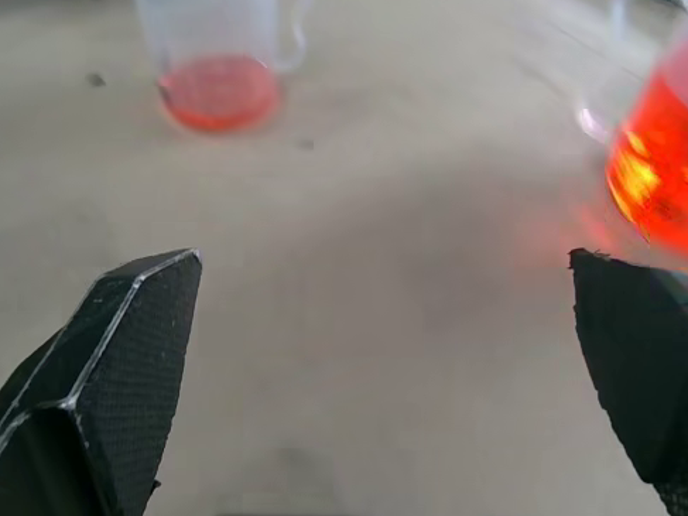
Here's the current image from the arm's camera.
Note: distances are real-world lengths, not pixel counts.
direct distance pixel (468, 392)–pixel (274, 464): 7.1cm
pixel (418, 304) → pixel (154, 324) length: 15.4cm
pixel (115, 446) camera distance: 6.8cm
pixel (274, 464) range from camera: 18.1cm
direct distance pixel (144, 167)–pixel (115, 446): 22.7cm
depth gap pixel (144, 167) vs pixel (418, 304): 4.9cm
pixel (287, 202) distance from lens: 25.9cm
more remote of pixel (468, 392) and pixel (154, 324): pixel (468, 392)
